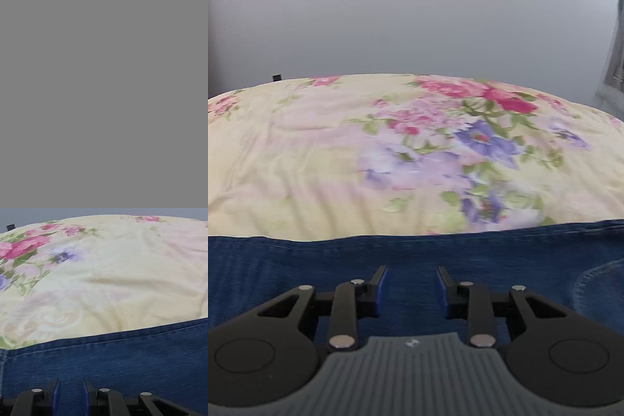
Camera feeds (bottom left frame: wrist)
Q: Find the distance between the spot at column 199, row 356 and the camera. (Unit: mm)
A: about 242 millimetres
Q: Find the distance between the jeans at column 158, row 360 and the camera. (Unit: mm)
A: about 235 millimetres
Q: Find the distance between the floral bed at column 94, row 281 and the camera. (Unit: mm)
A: about 344 millimetres
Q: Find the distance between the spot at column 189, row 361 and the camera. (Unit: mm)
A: about 236 millimetres
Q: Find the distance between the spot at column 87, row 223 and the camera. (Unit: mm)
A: about 585 millimetres
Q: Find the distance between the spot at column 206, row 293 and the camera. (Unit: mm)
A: about 337 millimetres
